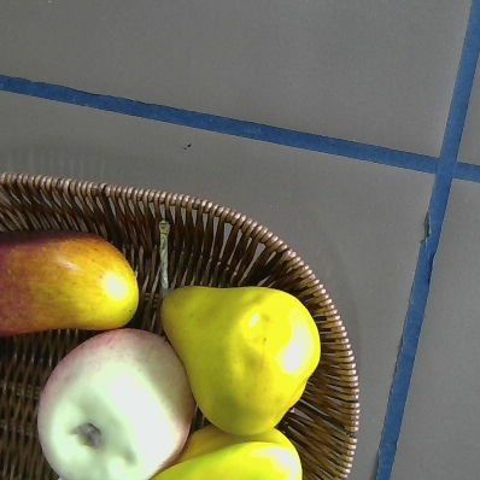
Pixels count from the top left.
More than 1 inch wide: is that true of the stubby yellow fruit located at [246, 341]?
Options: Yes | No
Yes
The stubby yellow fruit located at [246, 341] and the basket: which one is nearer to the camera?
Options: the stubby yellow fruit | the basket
the stubby yellow fruit
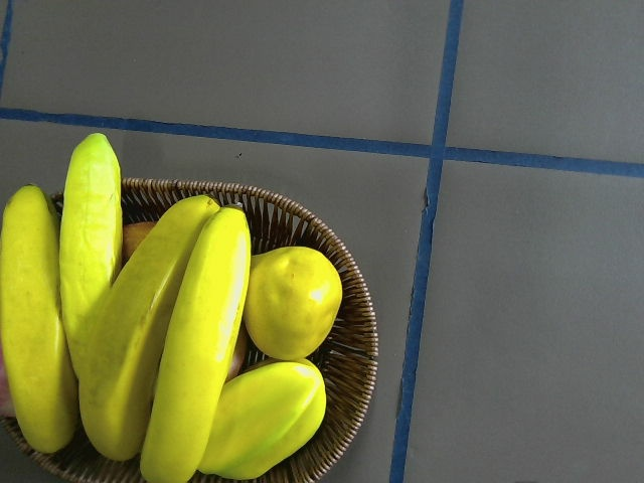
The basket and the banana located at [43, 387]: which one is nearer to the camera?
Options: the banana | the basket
the banana
